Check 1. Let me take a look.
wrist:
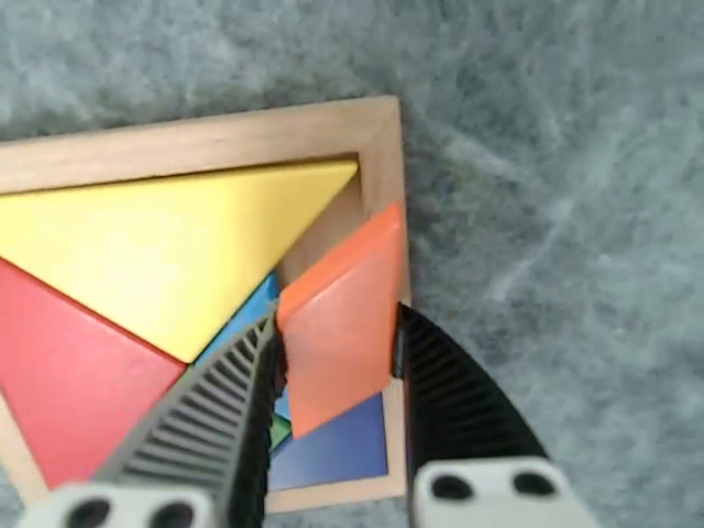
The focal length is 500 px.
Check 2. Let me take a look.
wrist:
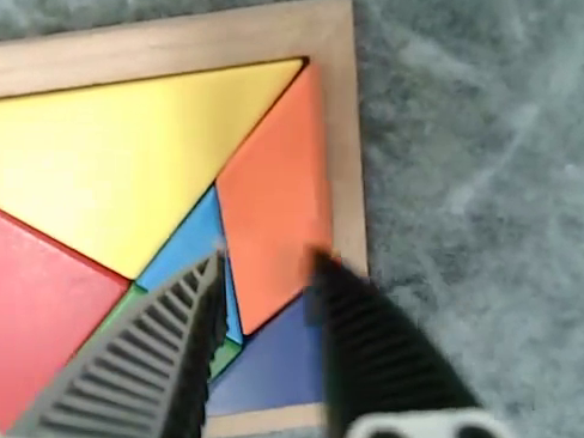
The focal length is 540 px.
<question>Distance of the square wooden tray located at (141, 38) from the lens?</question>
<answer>Around 112 millimeters.</answer>
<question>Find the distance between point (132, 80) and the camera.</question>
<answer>I'd estimate 116 millimeters.</answer>
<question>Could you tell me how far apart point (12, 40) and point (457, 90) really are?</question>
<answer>About 100 millimeters.</answer>
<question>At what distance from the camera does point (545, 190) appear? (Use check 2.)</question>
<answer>136 millimeters or so.</answer>
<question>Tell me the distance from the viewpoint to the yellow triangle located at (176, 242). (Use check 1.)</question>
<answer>Looks like 122 millimeters.</answer>
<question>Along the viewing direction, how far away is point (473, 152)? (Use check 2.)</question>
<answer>I'd say 131 millimeters.</answer>
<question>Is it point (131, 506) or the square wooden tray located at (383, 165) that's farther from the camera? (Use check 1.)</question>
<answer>Probably the square wooden tray located at (383, 165).</answer>
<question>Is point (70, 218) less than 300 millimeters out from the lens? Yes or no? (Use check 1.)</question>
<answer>Yes.</answer>
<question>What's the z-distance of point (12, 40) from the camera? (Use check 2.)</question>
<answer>117 millimeters from the camera.</answer>
